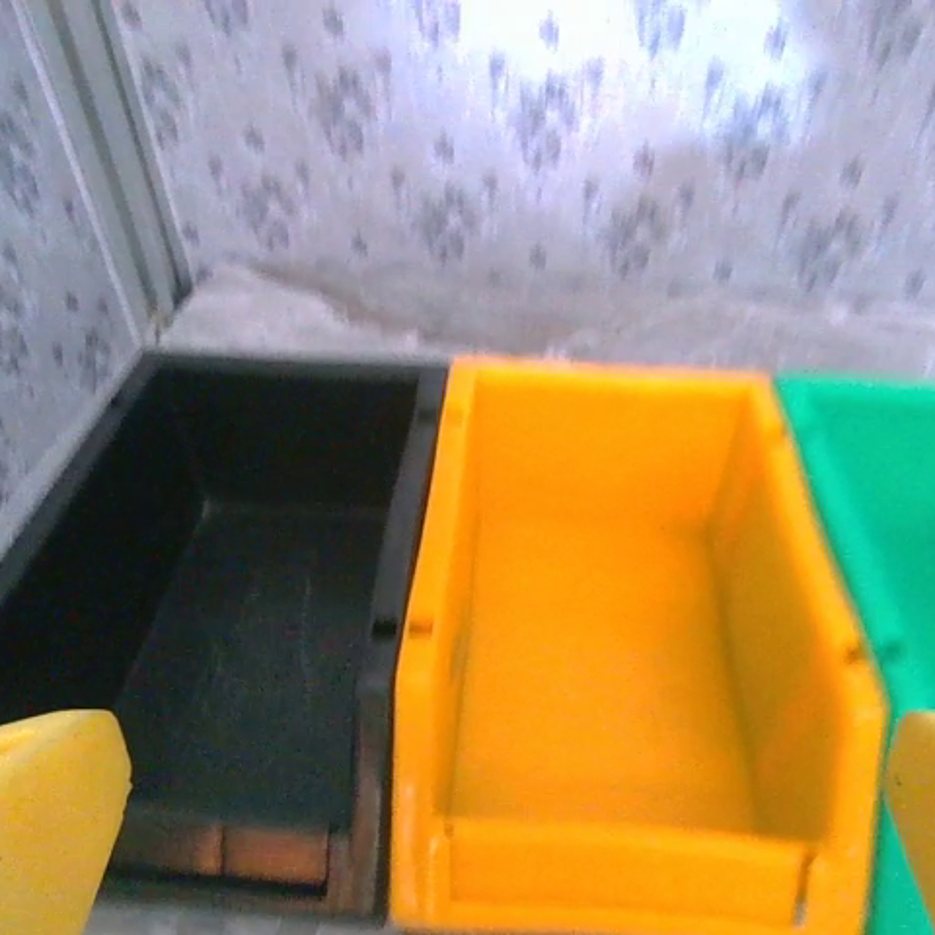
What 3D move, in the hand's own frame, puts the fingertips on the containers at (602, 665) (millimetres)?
37 right, 116 down, 155 forward
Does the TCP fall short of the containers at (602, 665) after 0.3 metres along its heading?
no
